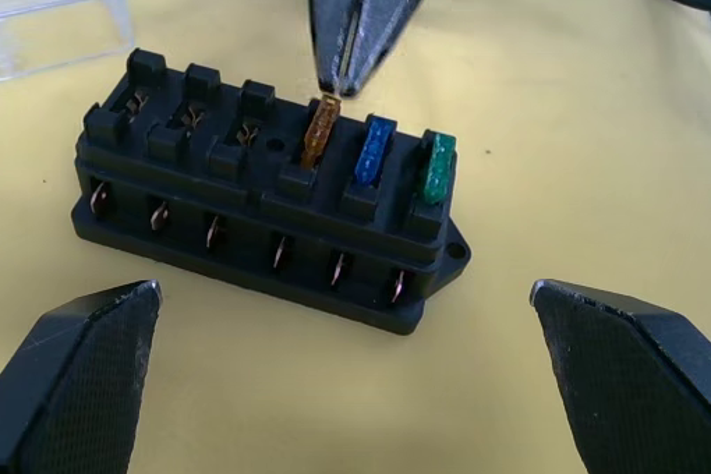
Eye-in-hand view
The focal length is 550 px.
Prompt: If the photo is flipped horizontally, on which side of the amber fuse at (321, 133) would the green fuse at (435, 167) appear: left or right?
[1] left
[2] right
Response: 1

Prompt: If a robot sorting these two by position mixed up its rule and ordered them left-to-right instead of right-to-left, which comes first, the amber fuse at (321, 133) or the green fuse at (435, 167)?
[1] the green fuse
[2] the amber fuse
Response: 2

